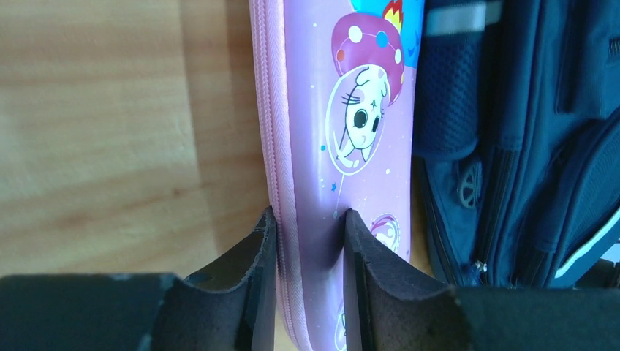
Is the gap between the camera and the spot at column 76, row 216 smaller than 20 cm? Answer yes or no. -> yes
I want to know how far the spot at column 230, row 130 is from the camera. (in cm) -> 15
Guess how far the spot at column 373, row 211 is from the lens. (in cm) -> 15
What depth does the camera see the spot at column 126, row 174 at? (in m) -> 0.13
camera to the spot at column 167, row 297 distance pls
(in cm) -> 3
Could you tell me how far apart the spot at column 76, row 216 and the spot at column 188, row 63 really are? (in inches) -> 3
